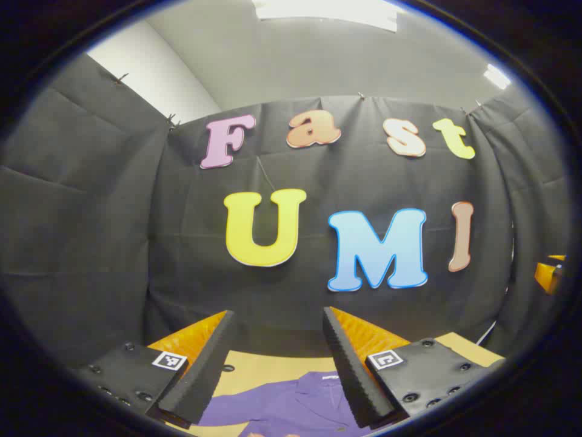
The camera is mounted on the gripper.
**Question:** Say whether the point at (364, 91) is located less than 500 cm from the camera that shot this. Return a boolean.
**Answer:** True

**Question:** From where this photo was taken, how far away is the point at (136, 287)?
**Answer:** The camera is 77.1 cm from the point at (136, 287).

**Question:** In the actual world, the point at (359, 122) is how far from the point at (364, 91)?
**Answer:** Around 223.4 cm, point to point.

